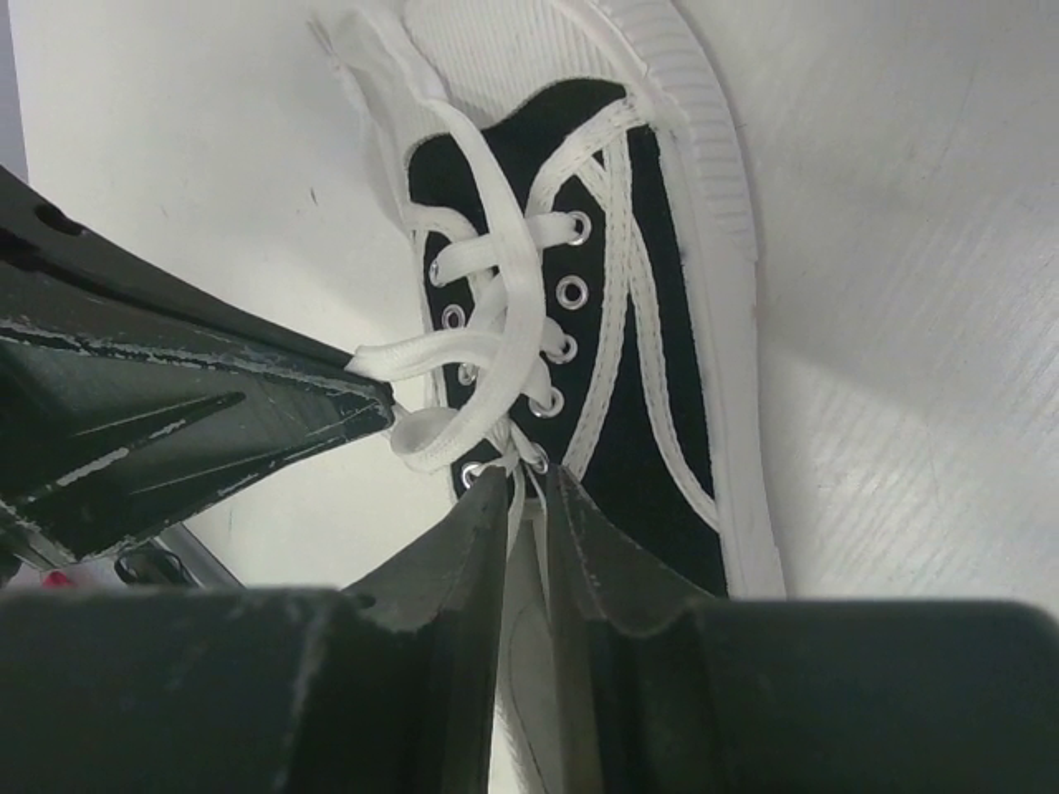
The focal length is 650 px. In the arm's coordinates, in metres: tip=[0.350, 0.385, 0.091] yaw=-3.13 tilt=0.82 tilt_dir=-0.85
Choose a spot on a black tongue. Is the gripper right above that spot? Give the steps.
Black tongue: at (531, 133)
Going straight down, the gripper lands at: (547, 468)
Error right in the image: about -0.021 m
Error up in the image: about 0.079 m
Image right, in the arm's axes = (cos(yaw), sin(yaw)) = (cos(-3.13), sin(-3.13)) = (-1.000, -0.012)
Image up, in the arm's axes = (-sin(yaw), cos(yaw)) = (0.012, -1.000)
Move = error right * image right + error up * image up = -0.021 * (-1.000, -0.012) + 0.079 * (0.012, -1.000) = (0.022, -0.079) m
Target = tip + move = (0.350, 0.385) + (0.022, -0.079) = (0.372, 0.306) m
Length of the move = sqrt(0.022^2 + (-0.079)^2) = 0.082 m
Lined up (within 0.02 m)? 0.082 >= 0.02, so no
